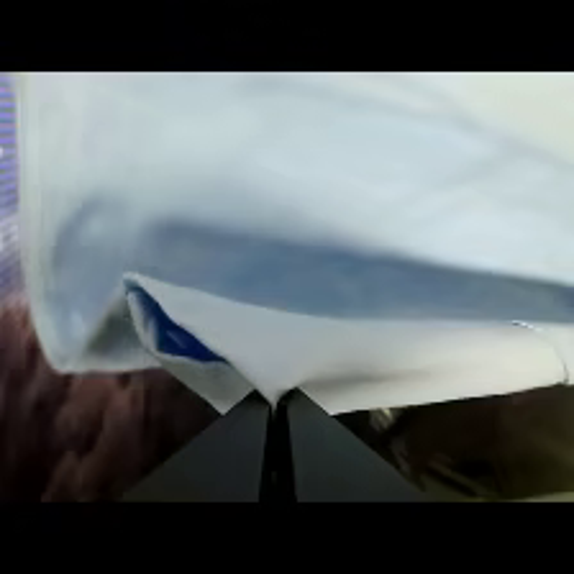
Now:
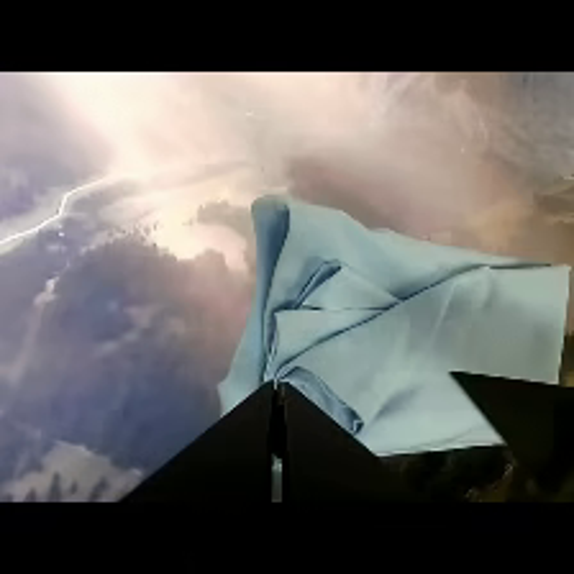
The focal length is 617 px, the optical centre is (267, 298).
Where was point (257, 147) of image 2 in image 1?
out of view
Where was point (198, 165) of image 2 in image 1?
out of view
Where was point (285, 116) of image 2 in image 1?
out of view
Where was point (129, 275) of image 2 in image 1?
out of view
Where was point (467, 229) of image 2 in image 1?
out of view
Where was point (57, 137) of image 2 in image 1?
out of view
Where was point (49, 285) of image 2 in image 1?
out of view
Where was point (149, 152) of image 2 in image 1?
out of view
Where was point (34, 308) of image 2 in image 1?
out of view
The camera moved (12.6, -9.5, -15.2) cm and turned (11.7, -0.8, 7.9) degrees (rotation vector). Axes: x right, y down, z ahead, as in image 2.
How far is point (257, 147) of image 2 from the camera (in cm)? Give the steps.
Same point in image 1: out of view, so can't triangulate
Depth by eye ~ 48.8 cm
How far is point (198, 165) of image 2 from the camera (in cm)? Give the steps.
Same point in image 1: out of view, so can't triangulate
Depth by eye ~ 46.8 cm
